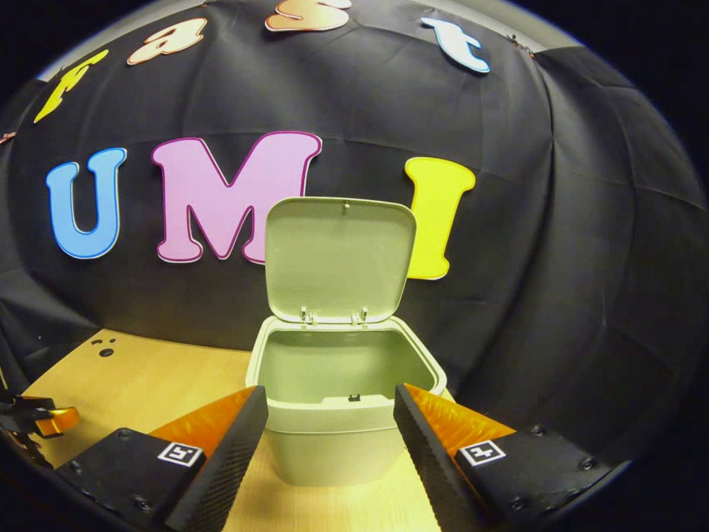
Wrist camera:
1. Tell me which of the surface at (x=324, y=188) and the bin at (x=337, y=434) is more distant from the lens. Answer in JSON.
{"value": "surface at (x=324, y=188)"}
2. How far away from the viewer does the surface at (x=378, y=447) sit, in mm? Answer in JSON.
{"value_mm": 217}
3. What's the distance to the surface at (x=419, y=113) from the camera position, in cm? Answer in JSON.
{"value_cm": 44}
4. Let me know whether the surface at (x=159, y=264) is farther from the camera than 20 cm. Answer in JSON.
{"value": true}
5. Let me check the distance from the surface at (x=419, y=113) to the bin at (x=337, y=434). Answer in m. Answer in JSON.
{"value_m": 0.61}
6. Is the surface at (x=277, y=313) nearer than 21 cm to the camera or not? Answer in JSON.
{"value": false}
